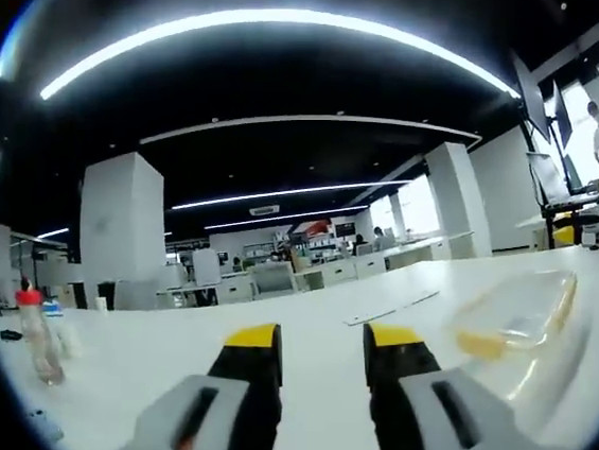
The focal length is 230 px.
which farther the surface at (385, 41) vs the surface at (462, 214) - the surface at (462, 214)
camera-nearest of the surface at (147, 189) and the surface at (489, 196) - the surface at (147, 189)
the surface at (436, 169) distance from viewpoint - 4.12 metres
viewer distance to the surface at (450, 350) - 0.24 metres
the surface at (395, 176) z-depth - 5.18 metres
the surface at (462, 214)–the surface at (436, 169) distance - 1.20 metres
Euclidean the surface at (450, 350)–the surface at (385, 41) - 2.66 metres
